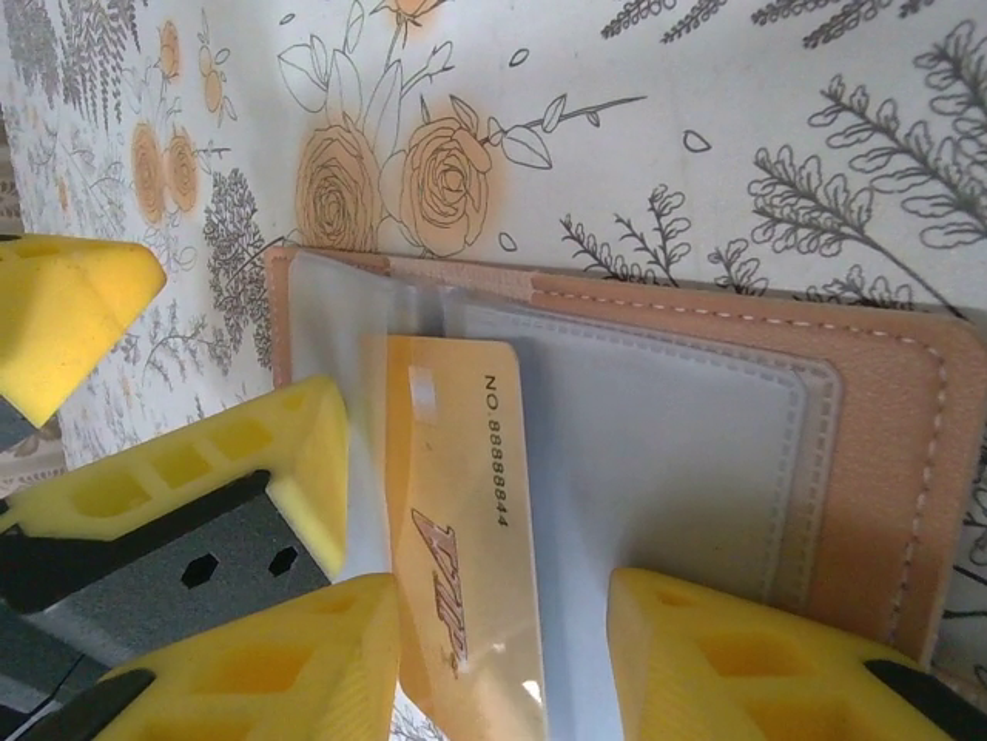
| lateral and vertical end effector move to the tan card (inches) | left 0.3; up 0.3 |
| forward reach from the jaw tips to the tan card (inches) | 1.0 |
